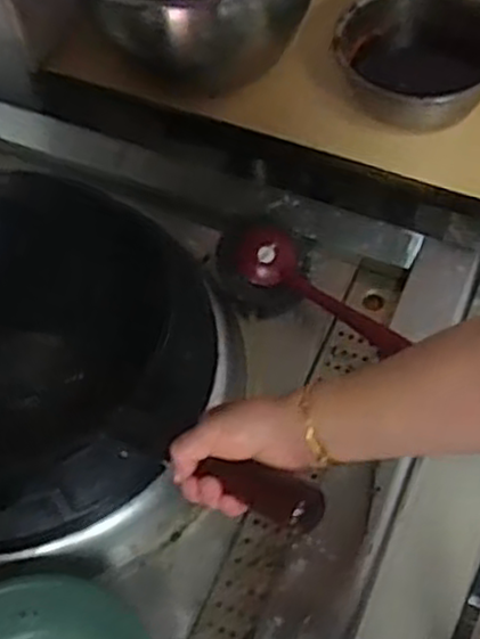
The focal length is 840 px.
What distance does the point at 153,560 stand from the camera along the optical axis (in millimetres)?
761

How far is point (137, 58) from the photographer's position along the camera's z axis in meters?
0.937

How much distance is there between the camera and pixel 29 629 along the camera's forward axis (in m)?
0.712

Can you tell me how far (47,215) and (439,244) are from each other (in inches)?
15.90

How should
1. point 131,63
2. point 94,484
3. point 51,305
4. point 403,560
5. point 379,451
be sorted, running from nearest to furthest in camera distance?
point 379,451 < point 94,484 < point 51,305 < point 131,63 < point 403,560

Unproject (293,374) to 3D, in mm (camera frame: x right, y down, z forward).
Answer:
(55, 57, 859)

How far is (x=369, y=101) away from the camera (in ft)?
3.051

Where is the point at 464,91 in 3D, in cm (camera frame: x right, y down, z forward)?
(24.3, -24.5, 91.5)

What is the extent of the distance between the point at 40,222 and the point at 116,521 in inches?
12.51

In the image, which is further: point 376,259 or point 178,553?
point 376,259

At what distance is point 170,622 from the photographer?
0.722 meters

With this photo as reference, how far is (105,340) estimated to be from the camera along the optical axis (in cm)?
86.1

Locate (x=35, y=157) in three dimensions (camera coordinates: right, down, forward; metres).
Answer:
(-0.242, -0.191, 1.051)

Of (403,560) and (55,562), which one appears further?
(403,560)

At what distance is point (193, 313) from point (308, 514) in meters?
0.371

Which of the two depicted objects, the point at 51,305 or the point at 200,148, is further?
the point at 200,148

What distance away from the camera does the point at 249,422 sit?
579 mm

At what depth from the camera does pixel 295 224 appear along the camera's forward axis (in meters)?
0.921

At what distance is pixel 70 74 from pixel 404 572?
93.5 centimetres

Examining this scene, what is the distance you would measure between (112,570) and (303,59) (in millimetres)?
582

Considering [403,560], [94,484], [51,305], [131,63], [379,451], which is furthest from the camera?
[403,560]

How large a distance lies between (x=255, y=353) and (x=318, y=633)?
305 millimetres

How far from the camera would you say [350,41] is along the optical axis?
0.912 meters
